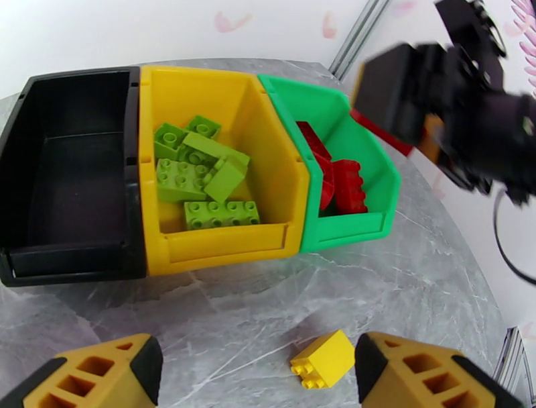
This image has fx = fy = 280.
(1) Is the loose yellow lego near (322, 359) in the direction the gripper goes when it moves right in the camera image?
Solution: Yes
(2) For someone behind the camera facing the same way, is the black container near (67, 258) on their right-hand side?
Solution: No
